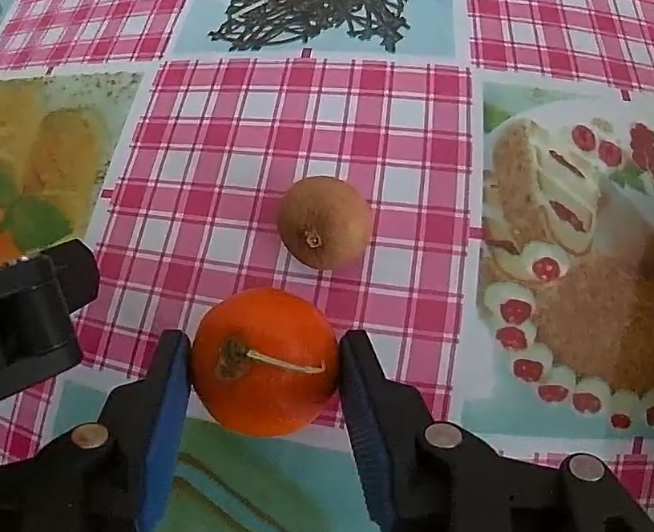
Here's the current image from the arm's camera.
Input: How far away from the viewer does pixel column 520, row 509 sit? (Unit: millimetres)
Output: 72 mm
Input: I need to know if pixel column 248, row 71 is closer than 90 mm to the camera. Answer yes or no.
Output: No
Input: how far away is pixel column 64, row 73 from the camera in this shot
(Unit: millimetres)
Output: 188 mm
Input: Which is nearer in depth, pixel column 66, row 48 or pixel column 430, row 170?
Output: Pixel column 430, row 170
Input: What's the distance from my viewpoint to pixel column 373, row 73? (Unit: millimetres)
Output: 166 mm
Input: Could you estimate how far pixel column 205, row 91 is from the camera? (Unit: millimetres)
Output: 173 mm
